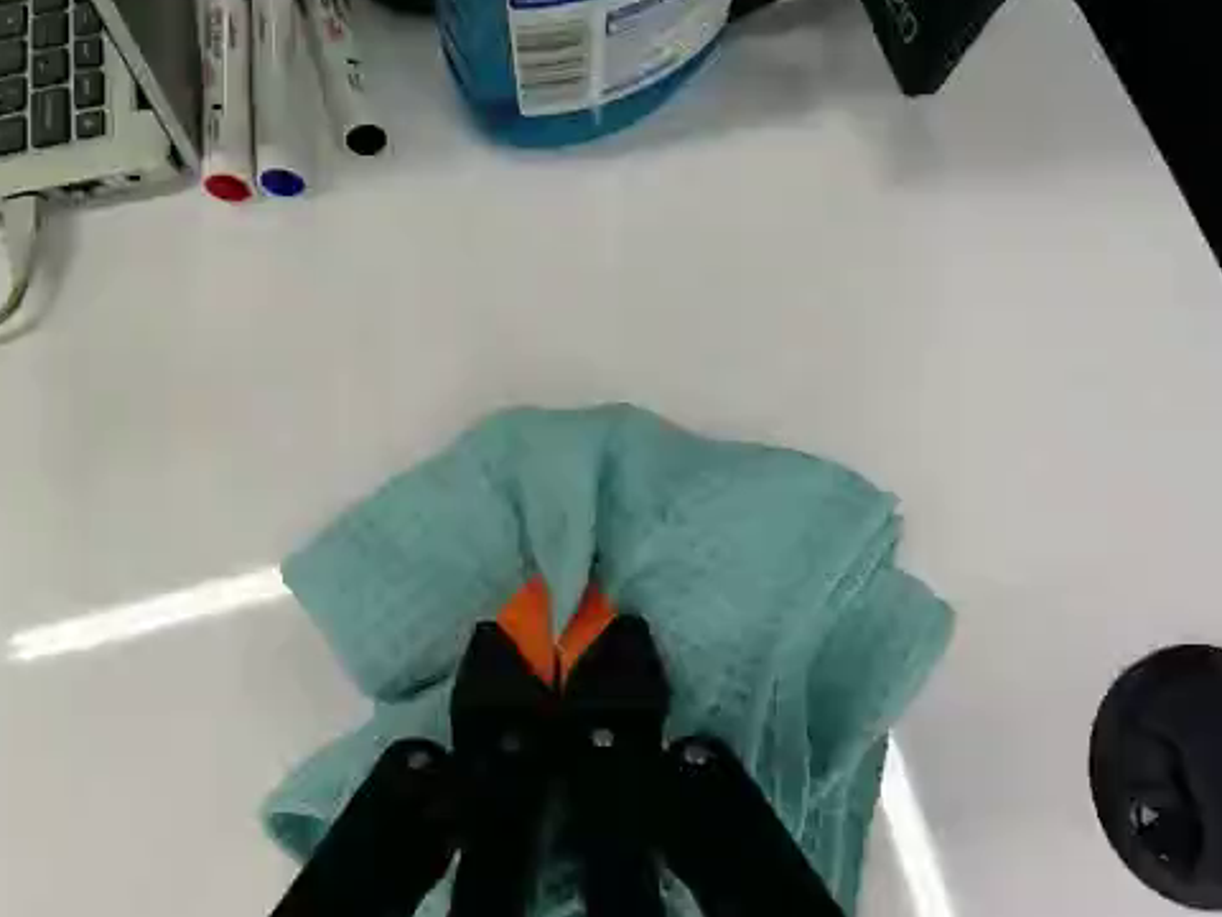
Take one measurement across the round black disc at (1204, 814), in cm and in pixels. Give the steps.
Real span ≈ 9.0 cm
Edges: (1204, 645), (1204, 910)
Span in pixels = 910 − 645 = 265 px
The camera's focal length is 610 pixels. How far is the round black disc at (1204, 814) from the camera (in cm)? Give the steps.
Distance from the camera = focal length × real span ÷ span in pixels = 610 × 9.0 ÷ 265 = 20.7 cm
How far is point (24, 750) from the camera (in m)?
0.210
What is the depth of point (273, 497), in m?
0.226
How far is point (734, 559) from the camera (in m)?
0.188
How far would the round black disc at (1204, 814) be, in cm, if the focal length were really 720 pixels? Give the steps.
Distance from the camera = focal length × real span ÷ span in pixels = 720 × 9.0 ÷ 265 = 24.5 cm
